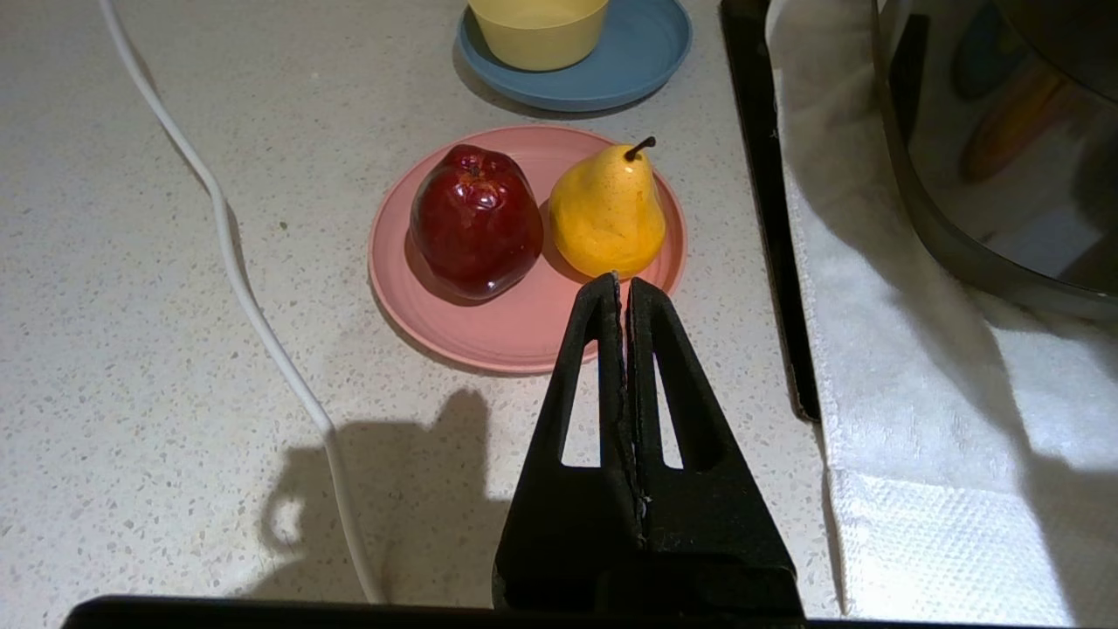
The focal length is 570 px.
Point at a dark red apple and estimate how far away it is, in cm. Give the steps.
Position in the image: (475, 232)
Opposite edges: (427, 176), (530, 268)
Size in pixels = sqrt((530 - 427)^2 + (268 - 176)^2) = 138 px
Physical size: about 7.2 cm
Depth = focal length * physical size / size in pixels = 570 * 7.2 / 138 = 29.7 cm
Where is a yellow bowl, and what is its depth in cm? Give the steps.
Position in the image: (541, 33)
Opposite edges: (483, 35), (599, 35)
Size in pixels = 599 - 483 = 116 px
Physical size: about 9.4 cm
Depth = focal length * physical size / size in pixels = 570 * 9.4 / 116 = 46.2 cm
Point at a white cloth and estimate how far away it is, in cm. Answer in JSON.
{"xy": [968, 390], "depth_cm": 31.3}
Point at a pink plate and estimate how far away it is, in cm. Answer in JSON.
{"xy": [499, 335], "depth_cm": 32.3}
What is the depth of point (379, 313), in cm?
33.5
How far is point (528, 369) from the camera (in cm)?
30.3
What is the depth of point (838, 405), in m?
0.31
